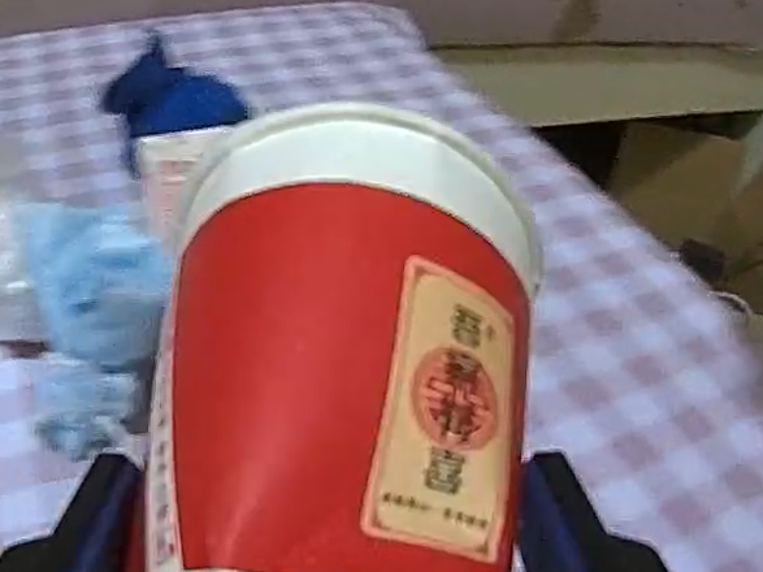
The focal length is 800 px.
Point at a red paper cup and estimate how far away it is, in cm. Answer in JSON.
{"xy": [323, 551], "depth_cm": 8.6}
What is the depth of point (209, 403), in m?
0.099
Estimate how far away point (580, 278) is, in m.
0.313
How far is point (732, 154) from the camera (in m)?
1.001
